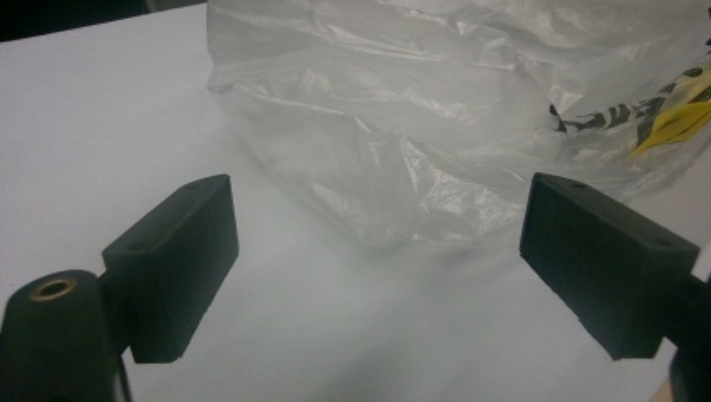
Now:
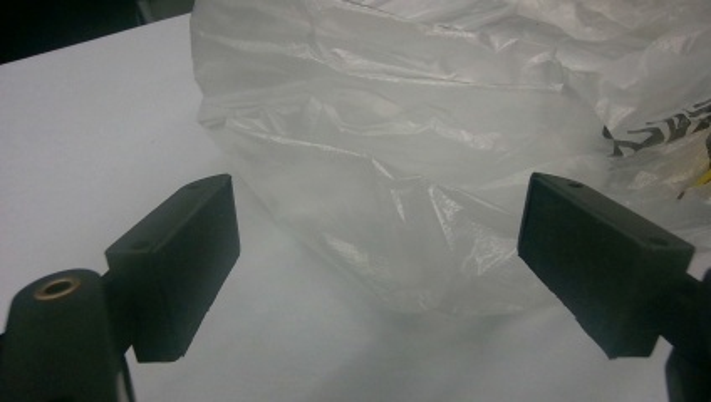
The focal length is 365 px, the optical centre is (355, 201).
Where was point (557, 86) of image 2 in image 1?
[510, 66]
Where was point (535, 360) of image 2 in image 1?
[483, 292]
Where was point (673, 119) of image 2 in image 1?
[615, 108]
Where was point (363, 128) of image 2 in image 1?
[349, 94]
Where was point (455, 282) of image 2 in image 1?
[416, 214]
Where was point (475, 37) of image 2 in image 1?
[443, 21]
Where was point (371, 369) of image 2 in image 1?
[345, 292]
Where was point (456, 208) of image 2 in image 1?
[422, 157]
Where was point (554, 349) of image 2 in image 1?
[499, 284]
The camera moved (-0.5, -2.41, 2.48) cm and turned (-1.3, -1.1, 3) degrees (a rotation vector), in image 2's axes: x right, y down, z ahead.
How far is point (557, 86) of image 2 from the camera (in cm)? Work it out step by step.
In image 1: (510, 66)
Lens distortion: small
Without the rotation = (510, 66) rotated by (1.3, 1.1, -3) degrees = (512, 47)
Disparity in x = 512 - 557 = -45 px
Pixels from centre = 512 - 355 = 157 px
Depth = (focal length · move right - pixels from centre · move ahead) / disparity = (365 · (-0.5) - 157 · 2.48) / (-45) = (-182.5 - 389.36) / (-45) = -571.86 / (-45) = 12.7 cm
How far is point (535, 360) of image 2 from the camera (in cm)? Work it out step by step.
In image 1: (483, 292)
Lens distortion: small
Without the rotation = (483, 292) rotated by (1.3, 1.1, -3) degrees = (495, 277)
Disparity in y = 277 - 360 = -83 px
Pixels from centre = 277 - 201 = 76 px
Depth = (focal length · move down - pixels from centre · move ahead) / disparity = (365 · (-2.41) - 76 · 2.48) / (-83) = (-879.65 - 188.48) / (-83) = -1068.13 / (-83) = 12.9 cm
